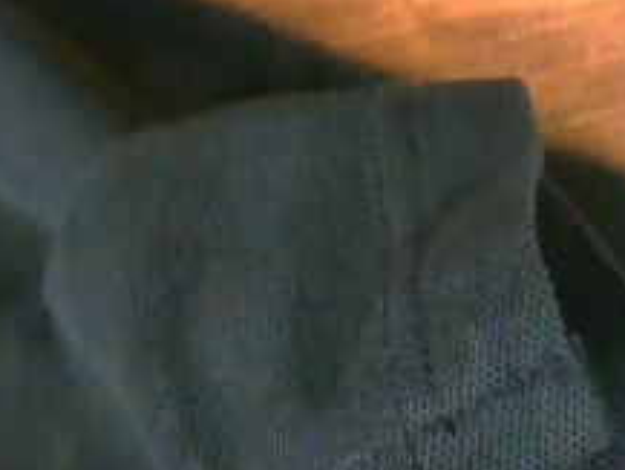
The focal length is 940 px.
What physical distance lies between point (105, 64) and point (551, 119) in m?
0.108

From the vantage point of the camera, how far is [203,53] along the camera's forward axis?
0.237m

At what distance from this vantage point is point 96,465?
0.696 ft

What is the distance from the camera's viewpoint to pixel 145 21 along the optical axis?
239mm

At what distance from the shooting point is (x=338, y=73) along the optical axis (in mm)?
232

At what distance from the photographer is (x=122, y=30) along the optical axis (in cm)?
23.8

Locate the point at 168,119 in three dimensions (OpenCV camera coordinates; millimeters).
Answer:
(-32, -26, 226)

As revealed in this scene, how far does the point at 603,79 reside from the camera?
0.216 metres

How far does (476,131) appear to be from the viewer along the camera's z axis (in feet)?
0.544

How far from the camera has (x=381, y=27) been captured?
22.9 centimetres

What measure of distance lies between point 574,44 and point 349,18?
0.055 m

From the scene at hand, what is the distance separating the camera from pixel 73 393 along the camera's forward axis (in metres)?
0.220

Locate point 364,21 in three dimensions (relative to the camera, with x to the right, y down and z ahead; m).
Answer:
(0.013, -0.052, 0.230)

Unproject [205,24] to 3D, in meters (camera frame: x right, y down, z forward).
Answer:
(-0.025, -0.051, 0.239)
